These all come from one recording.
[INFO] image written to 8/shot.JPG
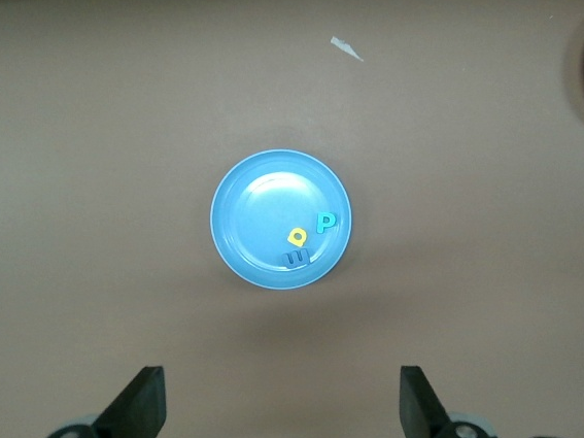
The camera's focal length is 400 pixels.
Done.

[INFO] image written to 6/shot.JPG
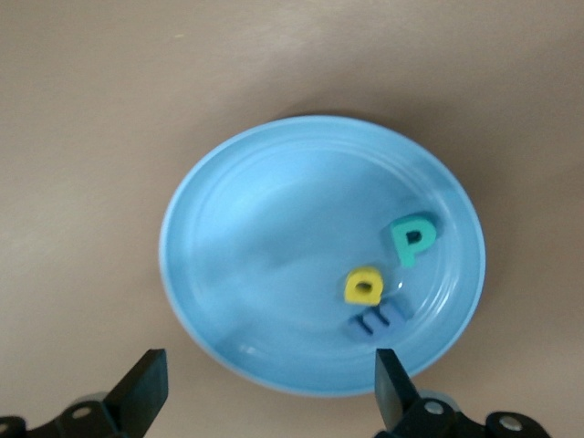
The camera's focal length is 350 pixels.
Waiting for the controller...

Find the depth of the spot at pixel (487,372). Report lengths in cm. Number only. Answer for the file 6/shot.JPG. 26.2
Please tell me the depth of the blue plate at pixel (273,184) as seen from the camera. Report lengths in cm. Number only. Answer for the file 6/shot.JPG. 21.7
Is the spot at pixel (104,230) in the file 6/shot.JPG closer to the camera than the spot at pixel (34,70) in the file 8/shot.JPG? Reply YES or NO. YES
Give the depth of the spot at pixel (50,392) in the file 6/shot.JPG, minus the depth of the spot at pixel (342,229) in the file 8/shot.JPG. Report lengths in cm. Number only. -25.1
